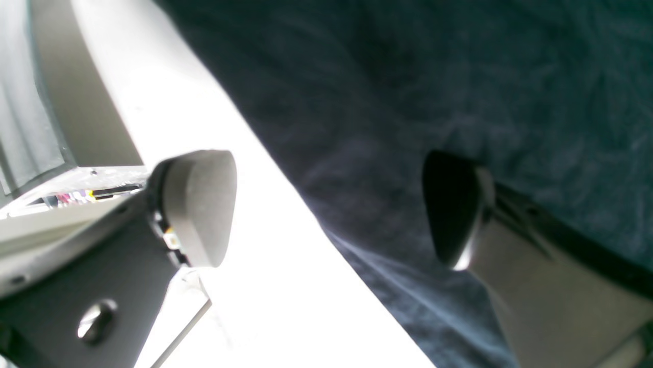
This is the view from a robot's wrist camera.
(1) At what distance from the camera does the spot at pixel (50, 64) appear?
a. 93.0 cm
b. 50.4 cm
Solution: b.
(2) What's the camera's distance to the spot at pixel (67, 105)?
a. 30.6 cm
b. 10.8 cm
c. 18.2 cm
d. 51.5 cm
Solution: d.
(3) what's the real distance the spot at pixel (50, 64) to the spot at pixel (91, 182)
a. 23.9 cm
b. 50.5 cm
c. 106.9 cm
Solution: a.
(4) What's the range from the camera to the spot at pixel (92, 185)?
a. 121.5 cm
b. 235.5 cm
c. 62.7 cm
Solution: c.
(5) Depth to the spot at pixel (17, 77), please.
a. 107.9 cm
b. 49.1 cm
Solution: b.
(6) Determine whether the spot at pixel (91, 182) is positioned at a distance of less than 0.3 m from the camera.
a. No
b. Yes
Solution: a.
